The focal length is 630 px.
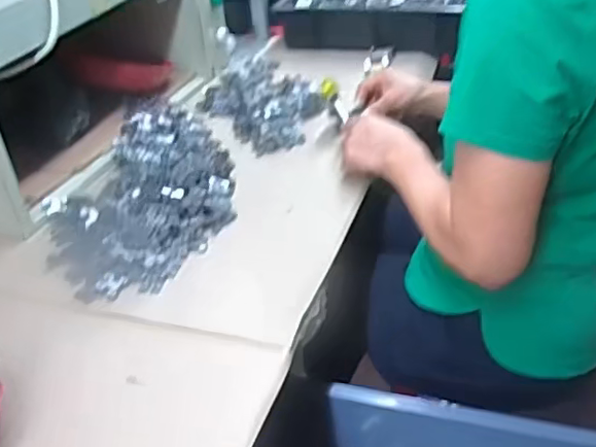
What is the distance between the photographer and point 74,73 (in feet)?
3.542

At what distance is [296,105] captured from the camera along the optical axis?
3.760ft

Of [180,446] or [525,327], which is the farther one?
[525,327]

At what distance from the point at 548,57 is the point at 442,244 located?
0.217m

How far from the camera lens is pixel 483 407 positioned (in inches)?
31.71

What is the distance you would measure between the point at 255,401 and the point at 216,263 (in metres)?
0.234

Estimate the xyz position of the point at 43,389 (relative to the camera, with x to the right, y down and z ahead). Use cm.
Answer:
(-25.8, 16.9, 61.8)

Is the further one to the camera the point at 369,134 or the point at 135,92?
the point at 135,92

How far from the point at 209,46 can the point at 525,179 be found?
83.4 cm

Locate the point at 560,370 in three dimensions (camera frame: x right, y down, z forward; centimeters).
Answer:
(30.2, 17.0, 72.3)

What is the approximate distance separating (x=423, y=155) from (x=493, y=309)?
21.3 centimetres

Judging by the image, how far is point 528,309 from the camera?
0.730m

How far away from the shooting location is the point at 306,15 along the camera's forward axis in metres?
1.403

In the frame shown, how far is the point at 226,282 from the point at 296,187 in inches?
8.38

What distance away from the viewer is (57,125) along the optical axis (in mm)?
1049

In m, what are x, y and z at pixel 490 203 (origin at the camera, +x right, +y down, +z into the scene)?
(0.195, -0.019, 0.650)

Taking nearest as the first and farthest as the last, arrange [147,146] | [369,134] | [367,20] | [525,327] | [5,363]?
[5,363]
[525,327]
[369,134]
[147,146]
[367,20]

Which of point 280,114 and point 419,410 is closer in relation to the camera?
point 419,410

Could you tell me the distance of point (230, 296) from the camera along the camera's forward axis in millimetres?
738

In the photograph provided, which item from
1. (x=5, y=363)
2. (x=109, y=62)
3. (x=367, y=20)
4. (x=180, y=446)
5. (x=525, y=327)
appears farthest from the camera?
(x=367, y=20)

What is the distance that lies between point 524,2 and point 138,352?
0.510m

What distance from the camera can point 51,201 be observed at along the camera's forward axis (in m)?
0.917

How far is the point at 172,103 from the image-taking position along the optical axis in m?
1.165
